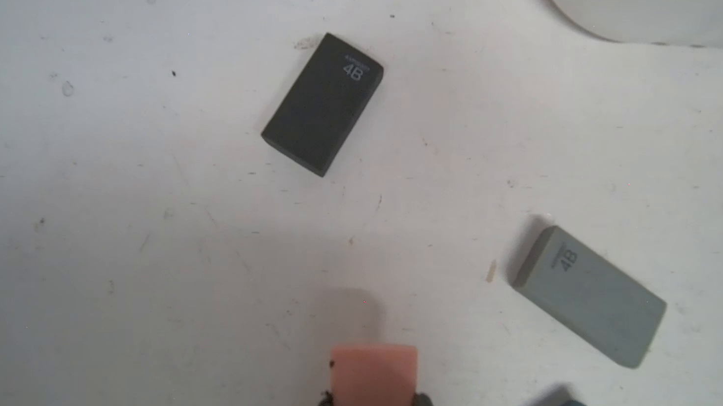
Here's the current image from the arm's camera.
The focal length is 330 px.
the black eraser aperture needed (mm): 26
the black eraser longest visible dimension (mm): 45
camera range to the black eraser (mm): 118
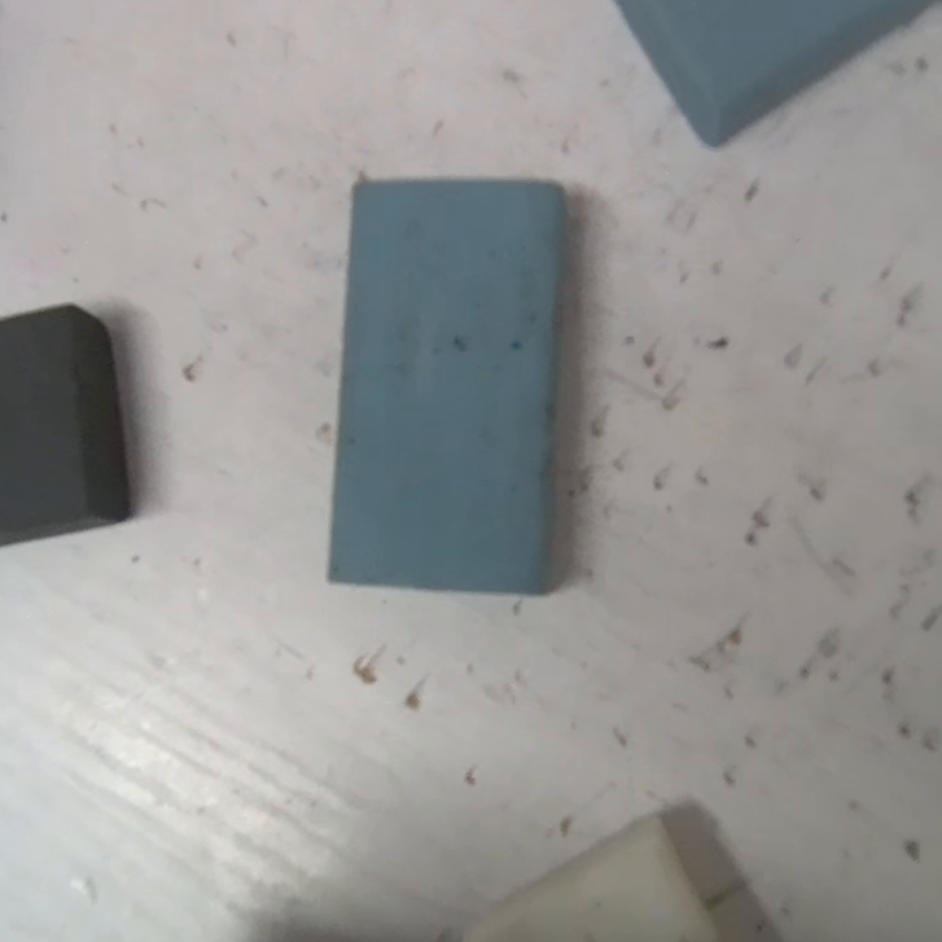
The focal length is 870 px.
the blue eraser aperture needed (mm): 25
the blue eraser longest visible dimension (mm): 44
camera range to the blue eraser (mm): 98
